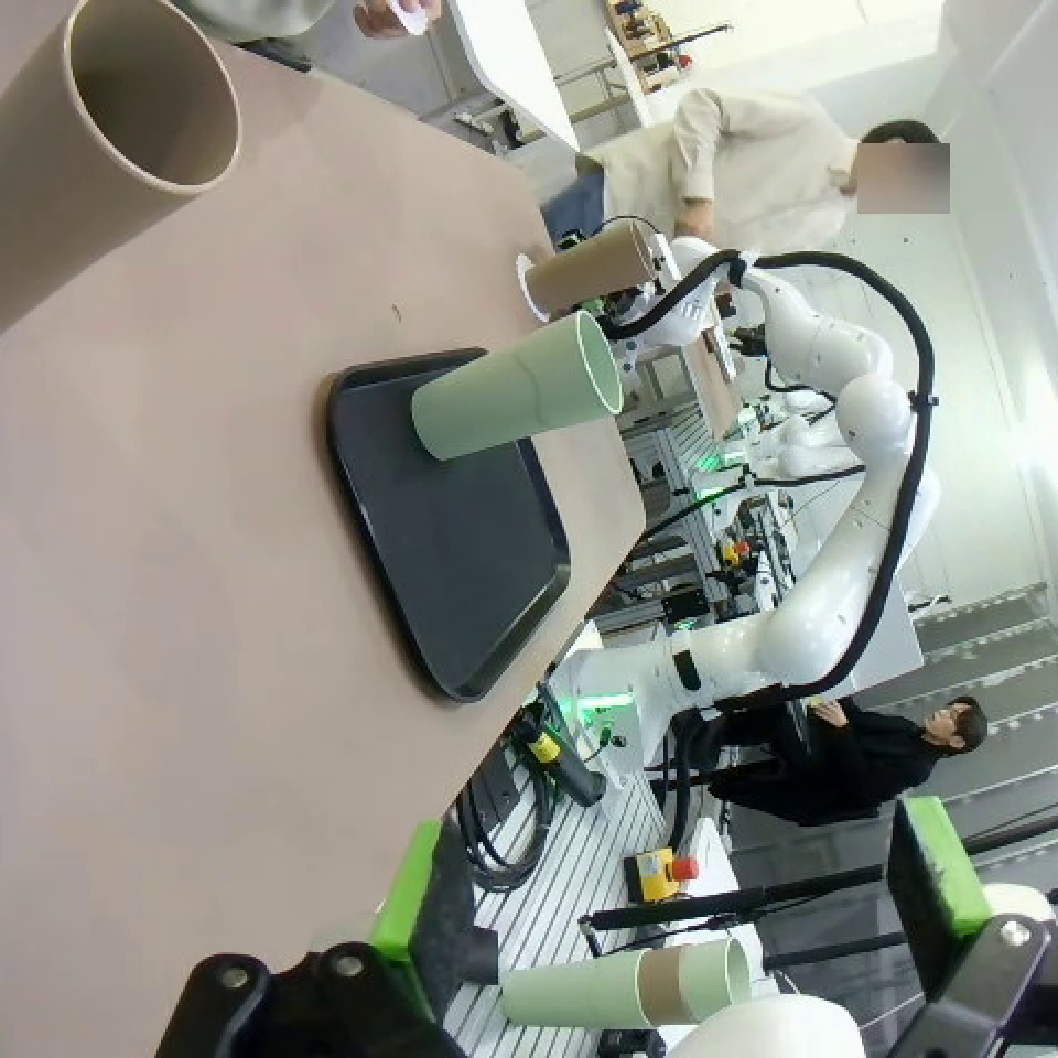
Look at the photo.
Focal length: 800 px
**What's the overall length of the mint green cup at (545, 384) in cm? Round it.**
17 centimetres

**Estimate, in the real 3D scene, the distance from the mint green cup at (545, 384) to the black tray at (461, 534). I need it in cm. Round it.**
16 centimetres

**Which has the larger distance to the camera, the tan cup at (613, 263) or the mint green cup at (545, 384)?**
the tan cup

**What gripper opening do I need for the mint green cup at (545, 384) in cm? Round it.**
7 centimetres

